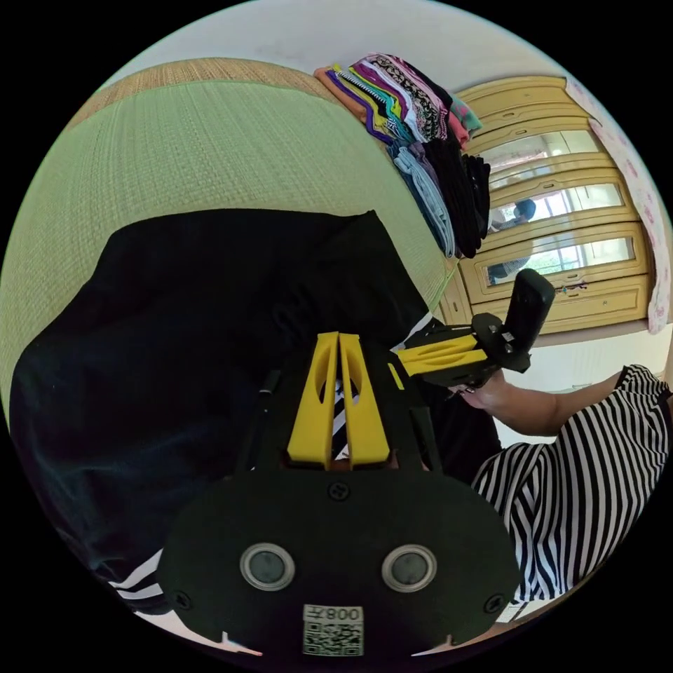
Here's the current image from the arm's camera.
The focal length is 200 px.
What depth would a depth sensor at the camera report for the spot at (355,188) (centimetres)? From the lens, the spot at (355,188) is about 38.1 centimeters away.
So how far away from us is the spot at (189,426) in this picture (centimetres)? From the look of it, the spot at (189,426) is 16.4 centimeters from the camera.
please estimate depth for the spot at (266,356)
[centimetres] The estimated depth of the spot at (266,356) from the camera is 22.8 centimeters.
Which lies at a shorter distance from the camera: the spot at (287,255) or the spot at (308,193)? Comparing the spot at (287,255) and the spot at (308,193), the smaller distance from the camera belongs to the spot at (287,255).
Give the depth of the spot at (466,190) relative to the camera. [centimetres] From the viewpoint of this photo, the spot at (466,190) is 50.4 centimeters away.
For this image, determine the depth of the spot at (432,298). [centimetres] The distance from the camera to the spot at (432,298) is 54.6 centimeters.
